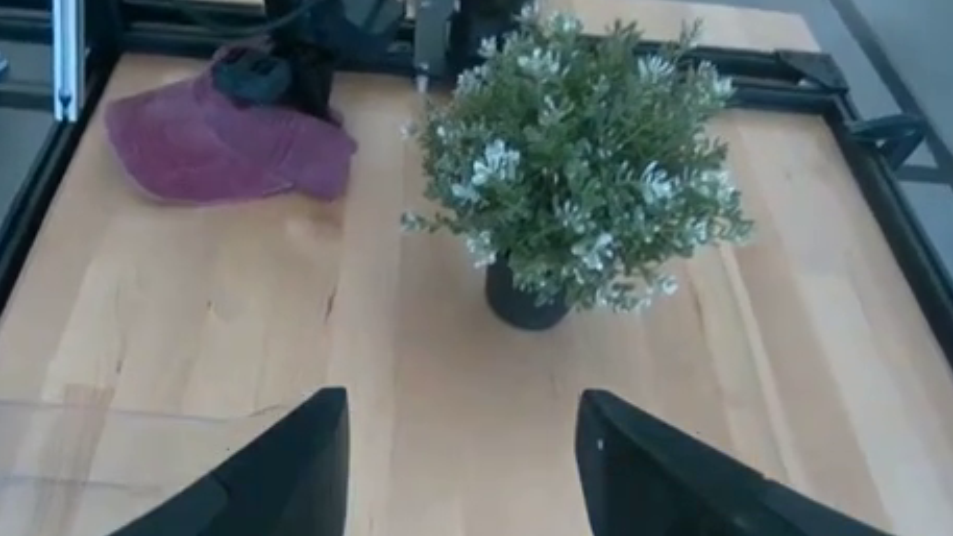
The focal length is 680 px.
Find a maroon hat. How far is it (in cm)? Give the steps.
Location: (209, 149)
Opposite edges: (112, 140), (345, 132)
Apparent span = sqrt((345 - 112)^2 + (140 - 132)^2) = 233 px
Actual span: about 18.7 cm
Distance from the camera = focal length * actual span / apparent span = 680 * 18.7 / 233 = 54.6 cm
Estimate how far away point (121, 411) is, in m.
0.448
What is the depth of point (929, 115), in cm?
224.1
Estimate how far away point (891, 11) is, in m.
2.599
